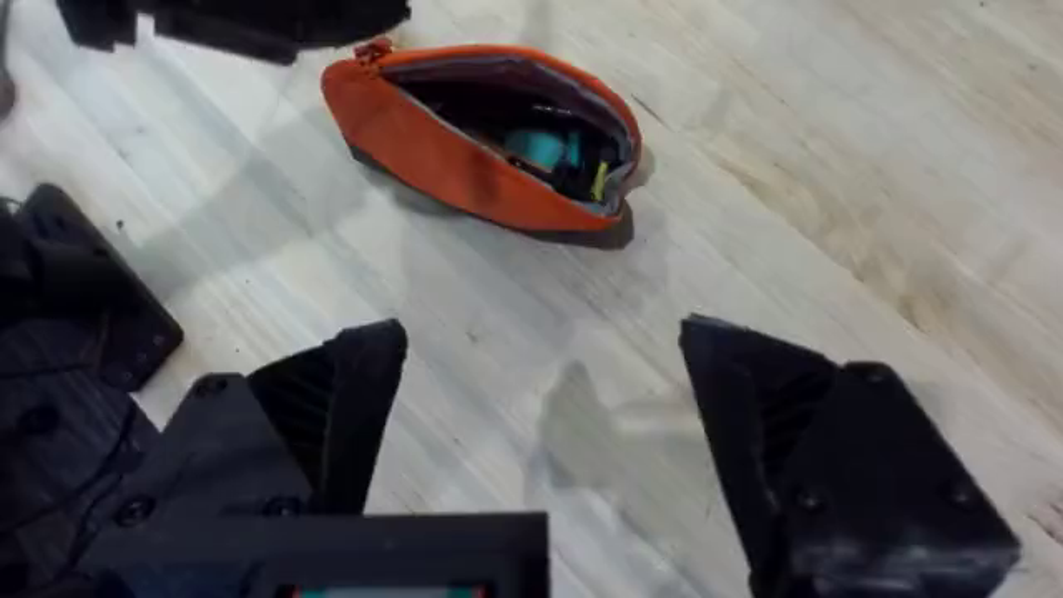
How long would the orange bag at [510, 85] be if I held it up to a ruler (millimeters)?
About 221 millimeters
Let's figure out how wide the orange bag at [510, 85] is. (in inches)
About 4.2 inches
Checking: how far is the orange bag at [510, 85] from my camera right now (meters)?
About 0.403 meters
